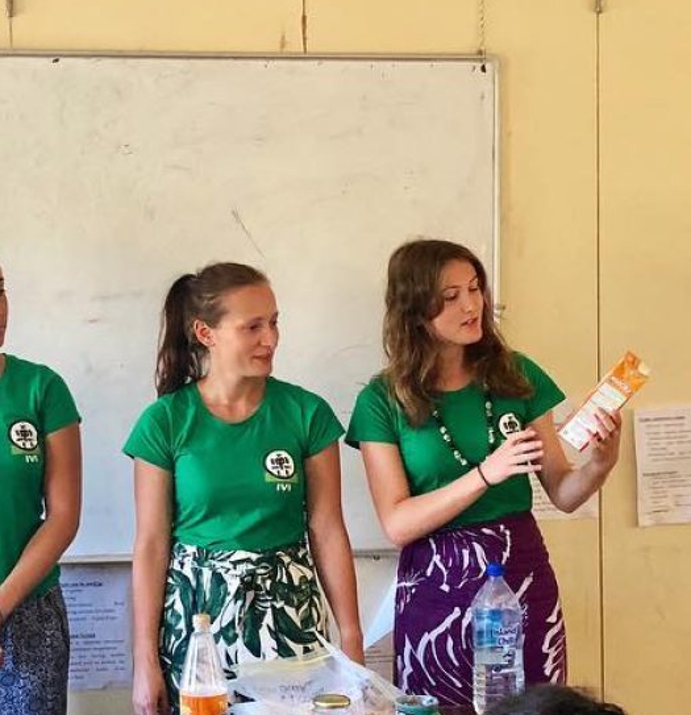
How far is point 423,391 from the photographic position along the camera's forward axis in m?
2.58

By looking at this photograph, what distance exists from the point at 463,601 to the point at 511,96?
1448 mm

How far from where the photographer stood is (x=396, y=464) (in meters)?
2.58

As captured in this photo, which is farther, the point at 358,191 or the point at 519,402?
the point at 358,191

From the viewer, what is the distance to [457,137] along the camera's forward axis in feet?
10.7

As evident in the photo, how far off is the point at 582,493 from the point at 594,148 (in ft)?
3.66

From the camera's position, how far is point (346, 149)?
3217mm

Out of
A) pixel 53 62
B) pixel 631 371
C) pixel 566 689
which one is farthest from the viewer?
pixel 53 62

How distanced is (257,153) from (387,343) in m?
0.78

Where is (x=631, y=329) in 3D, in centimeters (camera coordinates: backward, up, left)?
(-340, 7, -76)

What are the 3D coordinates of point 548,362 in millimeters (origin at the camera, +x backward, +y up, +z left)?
(-3358, -16, -536)

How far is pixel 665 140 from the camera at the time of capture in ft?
11.2

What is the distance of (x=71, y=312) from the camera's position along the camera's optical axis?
10.2ft

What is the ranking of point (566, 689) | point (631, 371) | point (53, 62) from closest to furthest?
point (566, 689) → point (631, 371) → point (53, 62)

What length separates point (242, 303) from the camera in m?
2.56

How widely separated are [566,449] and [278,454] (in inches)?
38.5

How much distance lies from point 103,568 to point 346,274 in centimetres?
98

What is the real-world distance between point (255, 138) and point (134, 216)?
0.37m

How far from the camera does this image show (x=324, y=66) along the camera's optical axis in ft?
10.5

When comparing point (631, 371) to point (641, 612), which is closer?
point (631, 371)

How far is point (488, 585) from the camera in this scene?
8.11 ft

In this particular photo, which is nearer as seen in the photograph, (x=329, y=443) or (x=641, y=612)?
(x=329, y=443)

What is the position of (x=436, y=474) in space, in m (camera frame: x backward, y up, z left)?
(-2.57, -0.24, -0.19)
